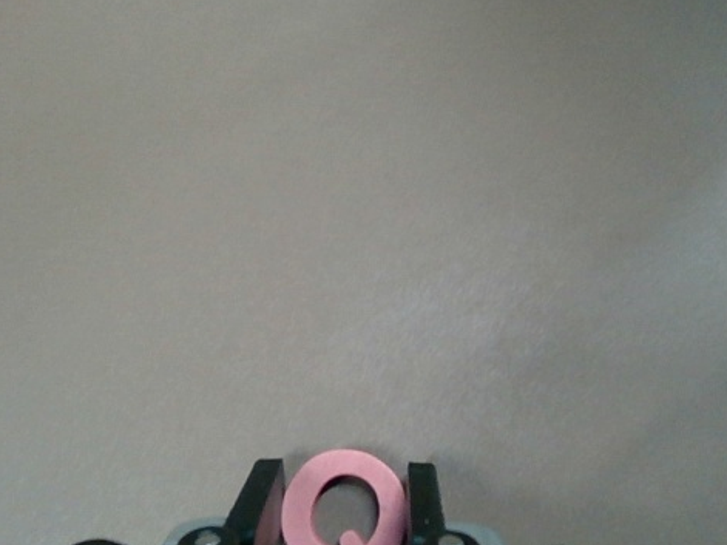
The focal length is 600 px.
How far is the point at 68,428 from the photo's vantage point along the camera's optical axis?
0.168 meters

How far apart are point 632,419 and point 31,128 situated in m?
0.216

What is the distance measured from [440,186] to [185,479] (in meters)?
0.118

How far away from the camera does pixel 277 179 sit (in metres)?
0.200

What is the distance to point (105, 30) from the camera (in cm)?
22.8

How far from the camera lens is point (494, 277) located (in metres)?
0.184

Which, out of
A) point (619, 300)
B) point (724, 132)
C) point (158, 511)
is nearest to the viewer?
point (158, 511)

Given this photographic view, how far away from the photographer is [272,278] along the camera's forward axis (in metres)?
0.186

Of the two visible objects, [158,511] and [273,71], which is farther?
[273,71]

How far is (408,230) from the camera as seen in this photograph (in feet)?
0.628

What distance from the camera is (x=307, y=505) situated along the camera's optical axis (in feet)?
0.500

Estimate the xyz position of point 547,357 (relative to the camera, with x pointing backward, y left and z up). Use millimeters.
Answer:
(-173, -54, -25)

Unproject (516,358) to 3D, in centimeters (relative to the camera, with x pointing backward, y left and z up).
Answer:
(-17.4, -4.5, -2.5)

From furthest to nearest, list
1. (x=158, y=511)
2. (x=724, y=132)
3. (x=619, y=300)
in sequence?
(x=724, y=132)
(x=619, y=300)
(x=158, y=511)

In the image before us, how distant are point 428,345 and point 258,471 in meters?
0.060

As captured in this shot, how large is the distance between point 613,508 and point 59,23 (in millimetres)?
251

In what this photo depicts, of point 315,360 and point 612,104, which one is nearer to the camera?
point 315,360

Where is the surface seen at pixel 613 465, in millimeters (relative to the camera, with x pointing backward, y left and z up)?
(-161, -69, -53)

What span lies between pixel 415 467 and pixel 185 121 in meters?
0.139

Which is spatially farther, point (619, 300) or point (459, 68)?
point (459, 68)

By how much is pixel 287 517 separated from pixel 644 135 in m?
0.169

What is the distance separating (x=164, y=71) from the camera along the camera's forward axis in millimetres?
219

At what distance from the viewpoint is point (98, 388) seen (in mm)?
173
